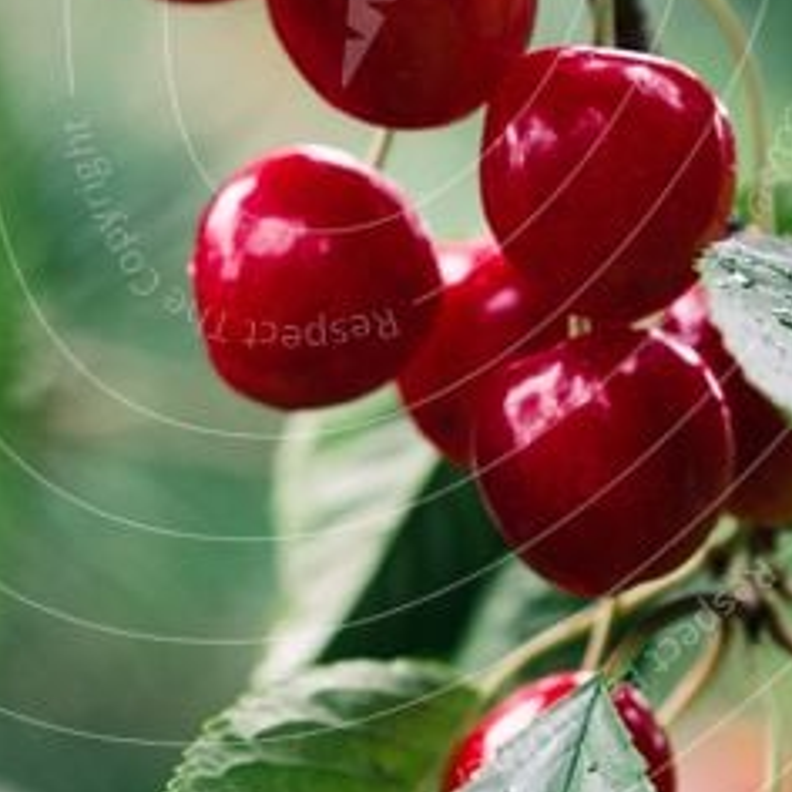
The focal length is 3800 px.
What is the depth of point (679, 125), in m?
0.311
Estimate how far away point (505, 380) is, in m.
0.329
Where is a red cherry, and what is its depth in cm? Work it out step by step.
Pixel: (602, 458)
Edge pixels: (538, 575), (669, 340)
Apparent size = sqrt((669 - 538)^2 + (575 - 340)^2) = 269 px
Actual size ≈ 2.3 cm
Depth = focal length * actual size / apparent size = 3800 * 2.3 / 269 = 32.5 cm
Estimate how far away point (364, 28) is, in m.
0.306
